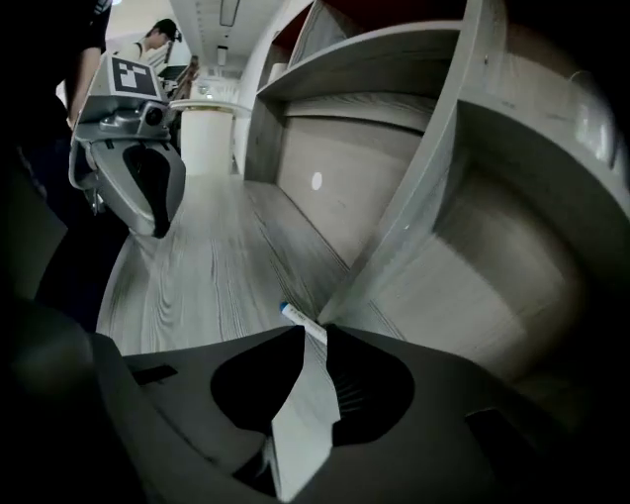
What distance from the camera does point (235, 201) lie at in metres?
0.400

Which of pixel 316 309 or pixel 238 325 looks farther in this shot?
pixel 316 309

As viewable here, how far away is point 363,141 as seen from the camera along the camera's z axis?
9.36 inches

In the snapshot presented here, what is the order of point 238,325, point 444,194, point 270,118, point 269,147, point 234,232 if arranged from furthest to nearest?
1. point 269,147
2. point 270,118
3. point 234,232
4. point 238,325
5. point 444,194

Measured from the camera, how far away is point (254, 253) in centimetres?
26.9

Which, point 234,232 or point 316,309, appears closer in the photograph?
point 316,309

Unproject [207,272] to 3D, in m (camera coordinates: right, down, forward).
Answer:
(-0.173, 0.034, 0.208)

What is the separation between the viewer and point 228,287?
0.203 metres

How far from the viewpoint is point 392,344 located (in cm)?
6.2

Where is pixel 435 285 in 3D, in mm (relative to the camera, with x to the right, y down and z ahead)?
(170, 48, 175)

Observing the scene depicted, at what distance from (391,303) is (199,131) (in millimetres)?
1055

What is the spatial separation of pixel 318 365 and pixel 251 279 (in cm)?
15.9

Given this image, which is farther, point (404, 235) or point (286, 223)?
point (286, 223)

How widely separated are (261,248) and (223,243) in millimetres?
78

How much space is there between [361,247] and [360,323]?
0.460 ft

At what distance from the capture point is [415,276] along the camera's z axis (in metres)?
0.200

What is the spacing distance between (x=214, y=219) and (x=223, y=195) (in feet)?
0.489

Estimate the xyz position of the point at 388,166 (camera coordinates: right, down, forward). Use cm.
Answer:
(12.0, -13.9, 21.1)

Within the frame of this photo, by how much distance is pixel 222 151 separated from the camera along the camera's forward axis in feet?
2.231

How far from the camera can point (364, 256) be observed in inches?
4.65

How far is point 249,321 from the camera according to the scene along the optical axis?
0.178 m

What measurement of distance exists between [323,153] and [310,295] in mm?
336

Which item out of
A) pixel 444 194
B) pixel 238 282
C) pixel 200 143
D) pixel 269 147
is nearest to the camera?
pixel 444 194
